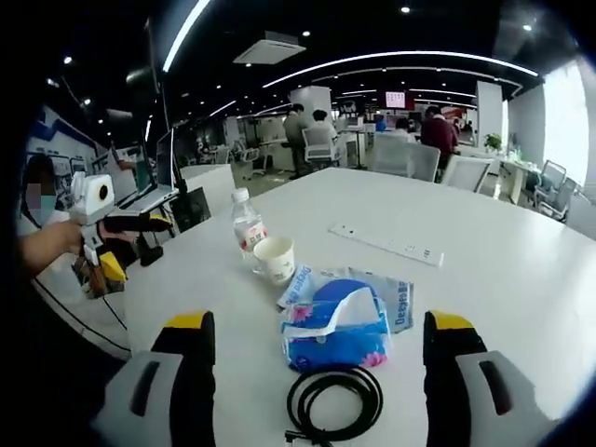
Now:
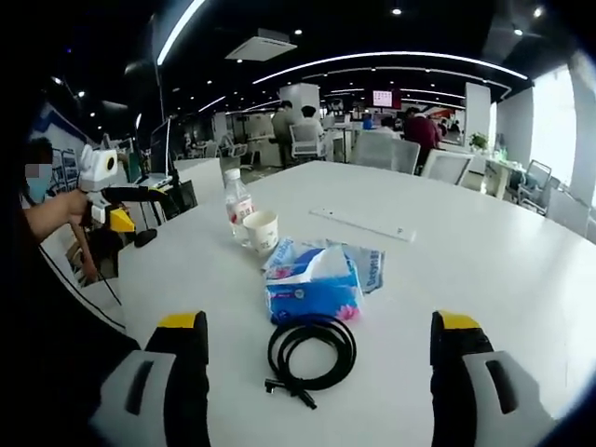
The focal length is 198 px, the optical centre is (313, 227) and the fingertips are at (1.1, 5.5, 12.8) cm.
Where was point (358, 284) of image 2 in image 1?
[388, 329]
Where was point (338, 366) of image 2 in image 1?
[363, 417]
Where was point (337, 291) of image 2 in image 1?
[364, 338]
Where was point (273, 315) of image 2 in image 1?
[291, 362]
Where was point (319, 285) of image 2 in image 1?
[344, 334]
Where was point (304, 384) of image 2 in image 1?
[327, 435]
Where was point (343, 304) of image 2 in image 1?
[369, 351]
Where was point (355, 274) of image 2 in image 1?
[384, 319]
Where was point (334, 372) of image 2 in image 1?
[359, 422]
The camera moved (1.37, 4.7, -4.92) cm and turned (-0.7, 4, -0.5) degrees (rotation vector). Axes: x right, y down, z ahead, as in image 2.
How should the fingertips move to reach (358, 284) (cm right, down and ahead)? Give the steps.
Match in image 1: (388, 329)
Lens distortion: too large to triangulate
Estimated depth: about 26.6 cm
Right of the camera: about 6.4 cm
Down from the camera: about 8.1 cm
Offset = (right, down, depth) - fingertips = (6.4, 8.1, 26.6) - (1.1, 5.5, 12.8) = (5.3, 2.6, 13.8) cm
Between the fingers? no
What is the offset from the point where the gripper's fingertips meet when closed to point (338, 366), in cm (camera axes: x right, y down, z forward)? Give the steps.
Match in image 1: (363, 417)
Lens distortion: too large to triangulate
Estimated depth: about 19.7 cm
Right of the camera: about 3.1 cm
Down from the camera: about 17.0 cm
Offset = (right, down, depth) - fingertips = (3.1, 17.0, 19.7) - (1.1, 5.5, 12.8) = (2.0, 11.5, 6.9) cm
Between the fingers? no
